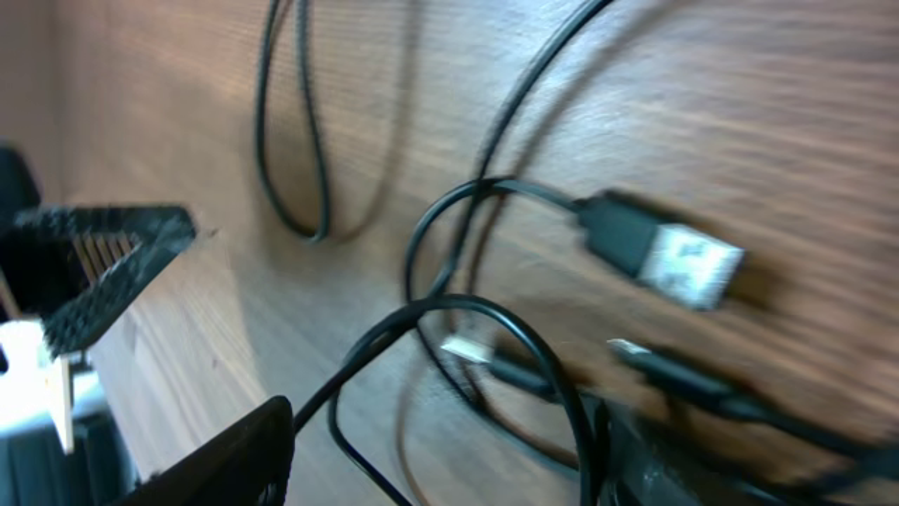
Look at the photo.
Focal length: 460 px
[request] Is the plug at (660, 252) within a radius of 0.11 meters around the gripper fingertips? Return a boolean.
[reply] True
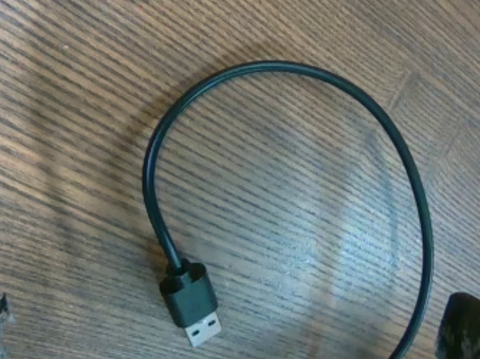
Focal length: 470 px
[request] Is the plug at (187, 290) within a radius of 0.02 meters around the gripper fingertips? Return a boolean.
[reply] False
